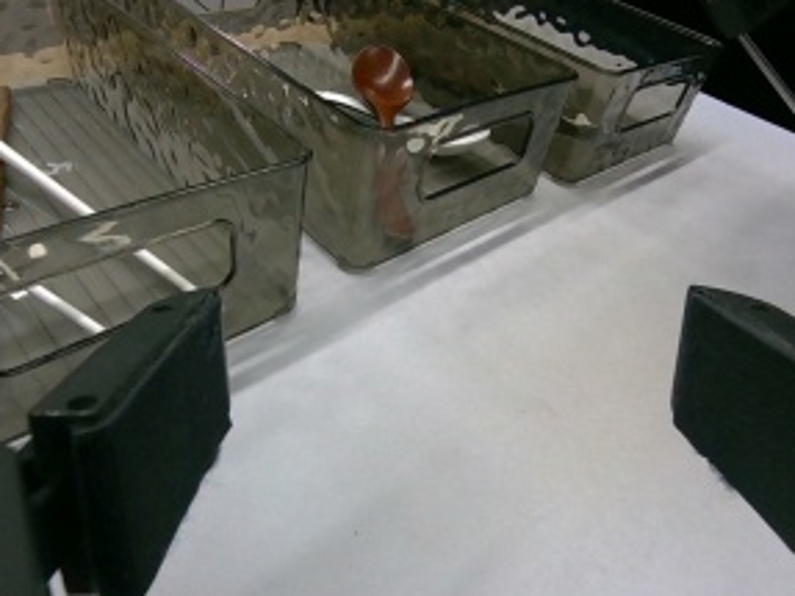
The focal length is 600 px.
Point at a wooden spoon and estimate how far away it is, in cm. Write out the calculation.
Location: (380, 76)
Edges: (364, 96), (408, 67)
Size in the image = sqrt((408 - 364)^2 + (96 - 67)^2) = 53 px
Real size ≈ 3.4 cm
Distance from the camera = focal length * real size / size in the image = 600 * 3.4 / 53 = 38.5 cm
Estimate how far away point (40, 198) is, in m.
0.290
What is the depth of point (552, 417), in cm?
24.2
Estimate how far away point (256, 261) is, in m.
0.226
